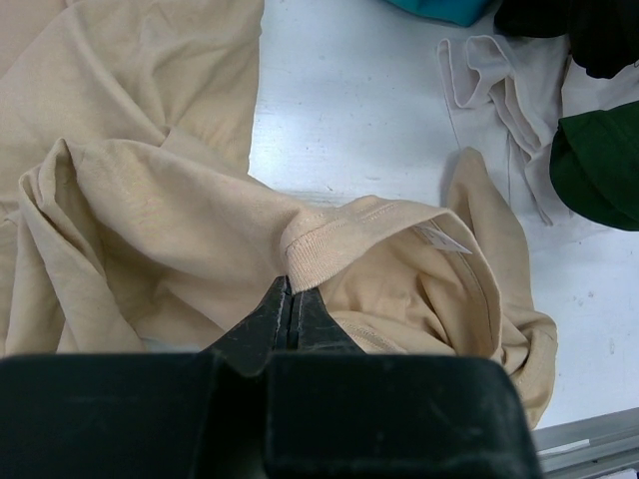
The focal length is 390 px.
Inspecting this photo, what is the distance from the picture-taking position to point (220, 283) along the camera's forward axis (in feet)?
0.648

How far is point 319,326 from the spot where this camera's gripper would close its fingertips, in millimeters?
54

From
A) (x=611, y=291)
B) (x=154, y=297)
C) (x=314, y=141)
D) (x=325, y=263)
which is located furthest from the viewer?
(x=611, y=291)

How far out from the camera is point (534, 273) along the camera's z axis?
0.340 m

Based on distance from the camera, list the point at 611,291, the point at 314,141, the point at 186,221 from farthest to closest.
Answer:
the point at 611,291, the point at 314,141, the point at 186,221

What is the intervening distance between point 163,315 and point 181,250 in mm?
58

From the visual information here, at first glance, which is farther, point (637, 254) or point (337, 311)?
point (637, 254)

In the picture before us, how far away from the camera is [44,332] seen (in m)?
0.206

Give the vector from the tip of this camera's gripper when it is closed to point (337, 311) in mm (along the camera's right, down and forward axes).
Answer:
(21, 26, 95)

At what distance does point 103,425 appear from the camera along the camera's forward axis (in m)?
0.031

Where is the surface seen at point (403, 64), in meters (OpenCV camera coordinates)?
(0.077, -0.149, 0.325)

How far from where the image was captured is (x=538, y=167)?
1.114 ft

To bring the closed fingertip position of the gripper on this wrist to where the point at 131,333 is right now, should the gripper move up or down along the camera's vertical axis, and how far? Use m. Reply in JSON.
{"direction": "down", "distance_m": 0.035}

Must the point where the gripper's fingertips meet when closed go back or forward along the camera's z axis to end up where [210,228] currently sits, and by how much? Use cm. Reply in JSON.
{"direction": "forward", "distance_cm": 3.8}

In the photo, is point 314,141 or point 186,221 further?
point 314,141

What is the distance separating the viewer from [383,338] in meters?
0.229

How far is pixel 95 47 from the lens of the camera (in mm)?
234

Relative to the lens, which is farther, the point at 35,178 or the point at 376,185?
the point at 376,185

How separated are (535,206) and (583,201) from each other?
0.113 metres

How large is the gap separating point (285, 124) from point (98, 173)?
140 mm

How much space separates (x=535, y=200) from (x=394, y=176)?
0.451 ft

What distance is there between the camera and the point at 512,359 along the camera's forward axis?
0.260 m

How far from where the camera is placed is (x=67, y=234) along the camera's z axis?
0.642ft

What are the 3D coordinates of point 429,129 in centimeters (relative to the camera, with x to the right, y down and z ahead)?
(9.8, -9.5, 32.5)

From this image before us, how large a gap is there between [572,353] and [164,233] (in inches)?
13.92

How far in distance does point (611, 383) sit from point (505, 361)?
0.176m

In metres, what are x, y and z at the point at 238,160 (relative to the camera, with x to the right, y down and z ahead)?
(-0.049, -0.055, 0.259)
